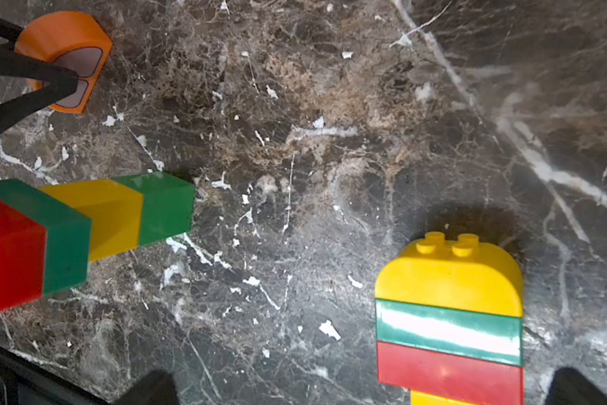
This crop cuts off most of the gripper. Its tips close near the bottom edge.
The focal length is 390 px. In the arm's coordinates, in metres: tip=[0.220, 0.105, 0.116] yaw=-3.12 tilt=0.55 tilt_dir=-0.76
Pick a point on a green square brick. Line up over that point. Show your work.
Green square brick: pixel (65, 225)
Spot straight below the gripper: (438, 281)
Gap right in the image ≈ -0.159 m
Gap up in the image ≈ 0.019 m
Image right, in the arm's axes = (cos(yaw), sin(yaw)) = (cos(-3.12), sin(-3.12)) = (-1.000, -0.022)
Image up, in the arm's axes = (-sin(yaw), cos(yaw)) = (0.022, -1.000)
Move = gap right · image right + gap up · image up = -0.159 · (-1.000, -0.022) + 0.019 · (0.022, -1.000) = (0.159, -0.016) m
New position = tip + move = (0.220, 0.105) + (0.159, -0.016) = (0.379, 0.089) m
Length of the move = √(0.159² + (-0.016)²) = 0.160 m
Lined up before the move (within 0.02 m)? 0.160 ≥ 0.02, so no
